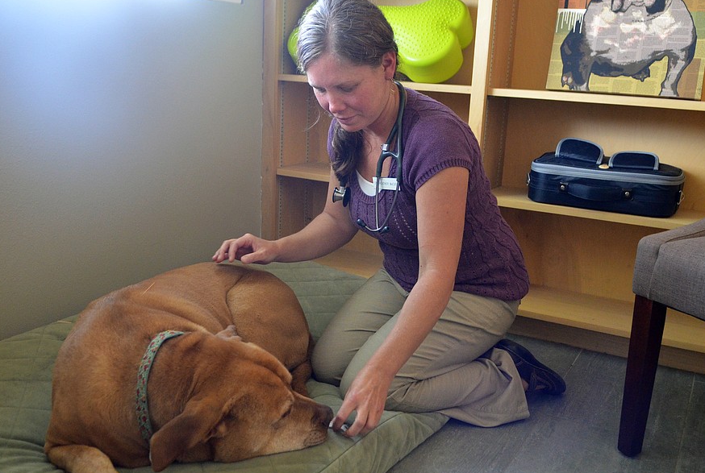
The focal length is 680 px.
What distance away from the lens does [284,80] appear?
9.40 ft

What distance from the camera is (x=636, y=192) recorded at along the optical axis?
221cm

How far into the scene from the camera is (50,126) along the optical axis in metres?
2.03

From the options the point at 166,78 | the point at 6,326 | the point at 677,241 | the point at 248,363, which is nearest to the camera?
the point at 248,363

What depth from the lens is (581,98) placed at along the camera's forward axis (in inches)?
89.8

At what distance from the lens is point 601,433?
6.11 feet

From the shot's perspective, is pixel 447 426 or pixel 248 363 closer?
pixel 248 363

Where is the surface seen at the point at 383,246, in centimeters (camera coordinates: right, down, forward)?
(9, 3, 205)

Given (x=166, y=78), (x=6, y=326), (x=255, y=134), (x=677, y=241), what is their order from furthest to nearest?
(x=255, y=134)
(x=166, y=78)
(x=6, y=326)
(x=677, y=241)

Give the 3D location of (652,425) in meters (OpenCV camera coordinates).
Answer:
(0.86, 0.54, 1.92)

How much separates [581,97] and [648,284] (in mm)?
887

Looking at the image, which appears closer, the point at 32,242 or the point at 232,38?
the point at 32,242

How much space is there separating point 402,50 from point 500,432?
1443 millimetres

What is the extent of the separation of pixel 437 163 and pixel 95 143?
116 cm

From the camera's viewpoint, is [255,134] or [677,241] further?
[255,134]

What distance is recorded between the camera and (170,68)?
2.42 meters

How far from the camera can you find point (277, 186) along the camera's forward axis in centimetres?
293

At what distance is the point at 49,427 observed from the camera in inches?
57.3

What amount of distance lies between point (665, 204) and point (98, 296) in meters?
1.86

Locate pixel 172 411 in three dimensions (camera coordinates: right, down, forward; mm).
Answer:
(-338, 328, 1290)

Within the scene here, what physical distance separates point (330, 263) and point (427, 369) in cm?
120

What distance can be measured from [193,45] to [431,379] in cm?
149

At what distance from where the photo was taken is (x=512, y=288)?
75.2 inches
